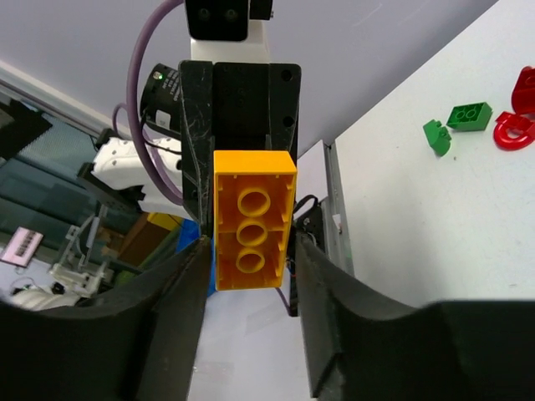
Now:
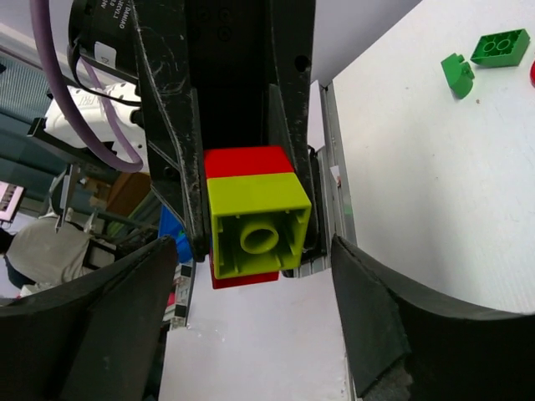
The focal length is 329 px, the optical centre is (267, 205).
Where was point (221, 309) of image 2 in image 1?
[228, 351]
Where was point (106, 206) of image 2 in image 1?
[117, 256]
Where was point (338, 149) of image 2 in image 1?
[340, 199]
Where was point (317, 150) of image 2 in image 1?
[320, 200]
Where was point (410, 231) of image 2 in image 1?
[402, 270]
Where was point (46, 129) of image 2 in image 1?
[93, 172]
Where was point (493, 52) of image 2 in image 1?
[463, 119]
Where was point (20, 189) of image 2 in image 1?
[39, 235]
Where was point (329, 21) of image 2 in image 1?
[331, 92]
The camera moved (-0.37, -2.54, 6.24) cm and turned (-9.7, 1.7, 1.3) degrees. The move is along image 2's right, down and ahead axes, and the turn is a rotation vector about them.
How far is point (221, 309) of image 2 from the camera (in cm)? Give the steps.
Same point in image 1: (228, 351)
Lens distortion: small
Without the rotation = (228, 351) rotated by (9.7, -1.7, -1.3) degrees = (223, 290)
Parallax in y = 290 - 309 = -19 px
Pixels from centre = 290 - 205 = 85 px
Depth = (focal length * move down - pixels from centre * move ahead) / parallax = (329 * (-2.54) - 85 * 6.24) / (-19) = (-835.66 - 530.4) / (-19) = -1366.06 / (-19) = 71.9 cm
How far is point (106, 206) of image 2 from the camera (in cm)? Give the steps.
Same point in image 1: (117, 256)
Lens distortion: small
Without the rotation = (117, 256) rotated by (9.7, -1.7, -1.3) degrees = (108, 204)
Parallax in x = 108 - 106 = 2 px, too small to triangulate
Depth: about 479.8 cm
